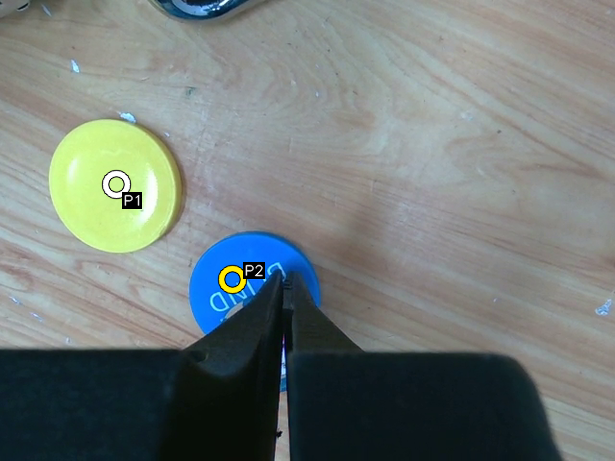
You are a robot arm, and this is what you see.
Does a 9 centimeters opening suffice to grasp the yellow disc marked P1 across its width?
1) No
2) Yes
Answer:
2)
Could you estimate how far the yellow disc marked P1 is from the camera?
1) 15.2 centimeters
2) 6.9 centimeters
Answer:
1)
